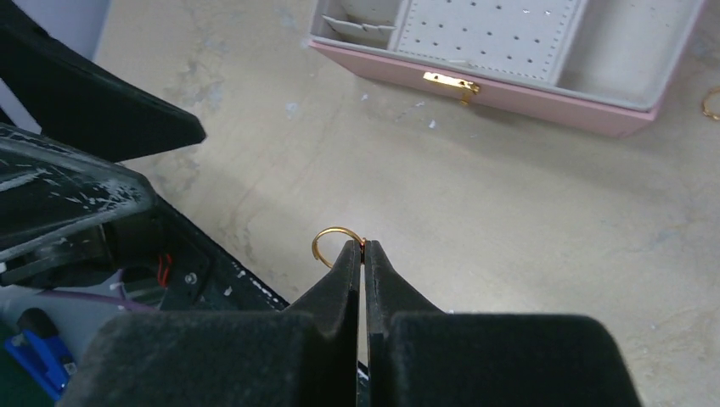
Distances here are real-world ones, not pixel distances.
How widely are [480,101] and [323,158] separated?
158mm

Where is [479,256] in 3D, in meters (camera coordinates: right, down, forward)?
(0.094, 0.039, 0.310)

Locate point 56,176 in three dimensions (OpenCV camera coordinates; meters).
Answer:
(-0.107, -0.011, 0.126)

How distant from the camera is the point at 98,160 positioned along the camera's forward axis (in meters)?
0.128

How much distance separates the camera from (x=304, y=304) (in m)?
0.082

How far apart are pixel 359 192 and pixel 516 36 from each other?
186 mm

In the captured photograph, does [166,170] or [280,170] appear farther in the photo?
[166,170]

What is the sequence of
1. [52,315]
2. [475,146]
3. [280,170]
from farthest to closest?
1. [52,315]
2. [280,170]
3. [475,146]

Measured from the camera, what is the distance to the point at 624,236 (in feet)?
0.873

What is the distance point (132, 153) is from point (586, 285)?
0.313 m

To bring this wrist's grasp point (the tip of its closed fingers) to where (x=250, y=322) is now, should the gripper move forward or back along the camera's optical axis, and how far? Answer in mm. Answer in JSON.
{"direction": "back", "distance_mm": 116}

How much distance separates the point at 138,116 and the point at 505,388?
200 mm

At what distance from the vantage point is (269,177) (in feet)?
1.298

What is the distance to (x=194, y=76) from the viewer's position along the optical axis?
0.435 meters

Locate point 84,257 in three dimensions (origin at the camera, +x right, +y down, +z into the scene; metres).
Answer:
(-0.268, 0.045, 0.346)

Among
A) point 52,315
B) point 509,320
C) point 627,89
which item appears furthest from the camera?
point 52,315

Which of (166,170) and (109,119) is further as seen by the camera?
(166,170)

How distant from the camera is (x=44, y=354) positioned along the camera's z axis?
539 mm

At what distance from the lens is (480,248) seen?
0.309 meters

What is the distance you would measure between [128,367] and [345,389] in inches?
1.48

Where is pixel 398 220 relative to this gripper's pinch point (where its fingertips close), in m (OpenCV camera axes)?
(0.031, -0.006, 0.188)

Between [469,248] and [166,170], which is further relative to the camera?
[166,170]

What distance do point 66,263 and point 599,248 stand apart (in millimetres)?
456

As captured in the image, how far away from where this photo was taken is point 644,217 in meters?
0.260

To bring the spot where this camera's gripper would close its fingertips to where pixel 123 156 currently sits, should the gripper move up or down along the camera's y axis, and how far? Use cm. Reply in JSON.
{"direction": "up", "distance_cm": 4.3}

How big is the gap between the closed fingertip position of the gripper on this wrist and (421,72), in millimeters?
154

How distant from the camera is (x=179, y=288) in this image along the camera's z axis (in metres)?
0.450
